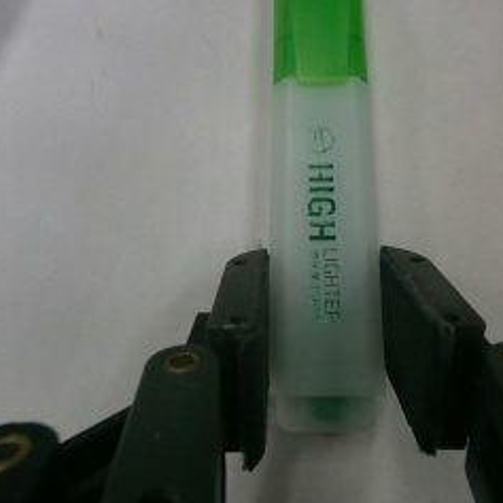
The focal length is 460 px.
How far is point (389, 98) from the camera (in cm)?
12.7
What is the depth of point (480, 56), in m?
0.130
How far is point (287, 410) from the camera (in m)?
0.084
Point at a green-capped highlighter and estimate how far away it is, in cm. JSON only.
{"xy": [325, 287], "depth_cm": 8.6}
